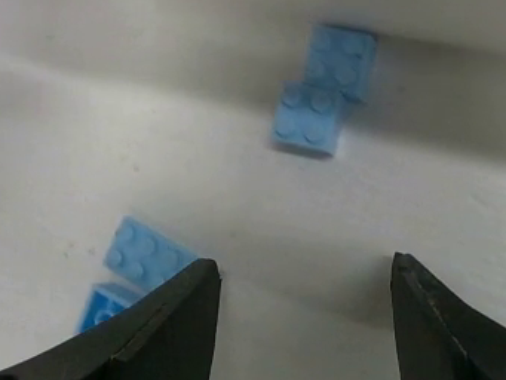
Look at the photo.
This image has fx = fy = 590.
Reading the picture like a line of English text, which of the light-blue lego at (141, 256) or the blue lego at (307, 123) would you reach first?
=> The light-blue lego.
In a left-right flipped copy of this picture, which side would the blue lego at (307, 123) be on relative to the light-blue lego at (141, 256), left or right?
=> Left.
